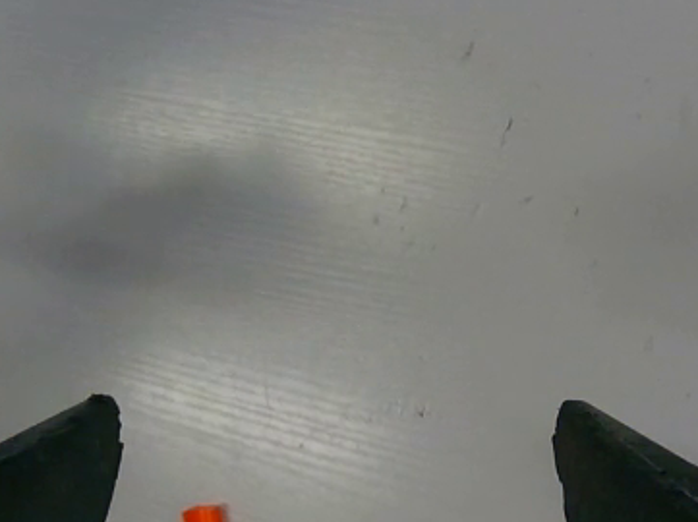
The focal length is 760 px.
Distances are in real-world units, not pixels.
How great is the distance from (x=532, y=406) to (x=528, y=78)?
0.436 ft

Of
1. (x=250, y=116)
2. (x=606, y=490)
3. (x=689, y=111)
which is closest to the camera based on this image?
(x=606, y=490)

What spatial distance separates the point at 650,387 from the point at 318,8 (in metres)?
0.211

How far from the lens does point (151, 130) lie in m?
0.365

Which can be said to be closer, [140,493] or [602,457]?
[602,457]

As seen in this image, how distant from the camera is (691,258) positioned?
28.8 cm

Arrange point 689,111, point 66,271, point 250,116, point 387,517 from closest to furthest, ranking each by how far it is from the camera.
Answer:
point 689,111 → point 387,517 → point 250,116 → point 66,271

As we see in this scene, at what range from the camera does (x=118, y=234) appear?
0.371 meters

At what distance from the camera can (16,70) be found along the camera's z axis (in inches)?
15.39

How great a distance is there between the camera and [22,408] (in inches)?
15.40

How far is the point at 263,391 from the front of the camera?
346mm

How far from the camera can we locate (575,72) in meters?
0.303

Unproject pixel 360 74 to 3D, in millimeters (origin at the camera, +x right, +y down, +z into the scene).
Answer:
(5, -79, 332)

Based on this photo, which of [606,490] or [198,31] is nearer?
[606,490]

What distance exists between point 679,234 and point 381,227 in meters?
0.119

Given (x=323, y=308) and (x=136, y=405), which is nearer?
(x=323, y=308)

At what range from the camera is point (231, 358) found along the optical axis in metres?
0.352

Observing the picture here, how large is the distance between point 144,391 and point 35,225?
0.102 m

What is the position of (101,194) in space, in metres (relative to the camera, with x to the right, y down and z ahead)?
(-0.120, -0.032, 0.375)

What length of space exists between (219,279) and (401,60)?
12.7 centimetres

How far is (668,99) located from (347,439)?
19.1 cm

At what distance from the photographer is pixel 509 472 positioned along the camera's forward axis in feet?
1.016

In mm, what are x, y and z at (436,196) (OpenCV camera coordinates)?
(36, -27, 321)
